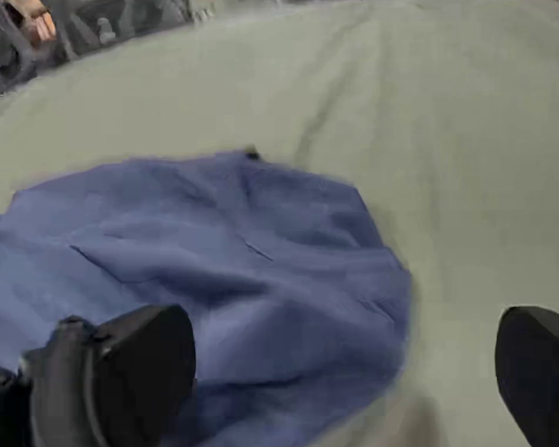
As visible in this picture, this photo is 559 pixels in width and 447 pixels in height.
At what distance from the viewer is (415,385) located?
152 millimetres

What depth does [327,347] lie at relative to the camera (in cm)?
16.5

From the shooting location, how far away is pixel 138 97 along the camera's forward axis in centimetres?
50.6

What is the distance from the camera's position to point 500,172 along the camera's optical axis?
0.223m

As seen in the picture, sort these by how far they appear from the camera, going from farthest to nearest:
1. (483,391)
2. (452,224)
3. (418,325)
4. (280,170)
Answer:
(280,170) > (452,224) > (418,325) > (483,391)

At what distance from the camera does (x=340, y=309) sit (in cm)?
17.3

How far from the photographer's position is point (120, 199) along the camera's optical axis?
0.988ft

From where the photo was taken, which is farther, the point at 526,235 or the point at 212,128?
the point at 212,128

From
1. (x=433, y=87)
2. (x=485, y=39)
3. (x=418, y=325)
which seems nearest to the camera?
(x=418, y=325)

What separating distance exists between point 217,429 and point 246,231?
0.131 metres

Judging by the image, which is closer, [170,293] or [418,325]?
[418,325]

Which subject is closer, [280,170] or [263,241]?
[263,241]

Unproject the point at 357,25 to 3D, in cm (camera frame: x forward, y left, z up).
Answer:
(53.2, -13.6, 36.6)

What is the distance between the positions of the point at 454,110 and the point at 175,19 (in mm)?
1199

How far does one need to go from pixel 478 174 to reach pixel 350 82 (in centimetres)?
21.3

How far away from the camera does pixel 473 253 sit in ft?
0.621

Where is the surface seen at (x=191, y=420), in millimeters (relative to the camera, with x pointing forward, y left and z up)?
(154, 49, -102)

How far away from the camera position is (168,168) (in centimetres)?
30.1

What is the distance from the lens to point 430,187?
0.769 feet

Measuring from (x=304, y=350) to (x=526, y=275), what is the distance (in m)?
0.139

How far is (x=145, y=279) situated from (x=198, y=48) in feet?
1.900

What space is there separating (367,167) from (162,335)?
0.218 meters

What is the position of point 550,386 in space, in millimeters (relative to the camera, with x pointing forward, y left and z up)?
(59, -63, -45)
